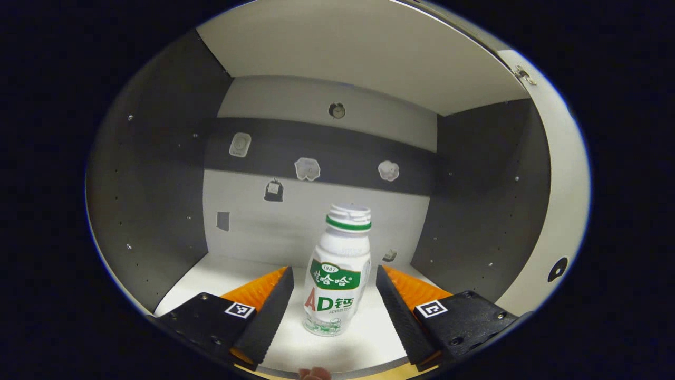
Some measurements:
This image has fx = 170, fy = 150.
Prompt: Estimate how far from the lens the spot at pixel (317, 100) is. [meters] Digits only.
Response: 0.274

Prompt: Quick one: depth of the spot at pixel (246, 213)? [meters] Digits only.
Response: 0.285

Prompt: dist the spot at pixel (387, 168) to the spot at pixel (219, 176)? [meters] Digits only.
Response: 0.329

Prompt: is the camera less than 0.2 meters away from the spot at pixel (397, 197)
Yes or no?
Response: no

Prompt: I want to know how far the spot at pixel (288, 88) is from the camera. [meters] Digits only.
Response: 0.259

Prompt: In this image, is the spot at pixel (320, 181) over 0.6 meters away from the camera? Yes or no?
Response: no

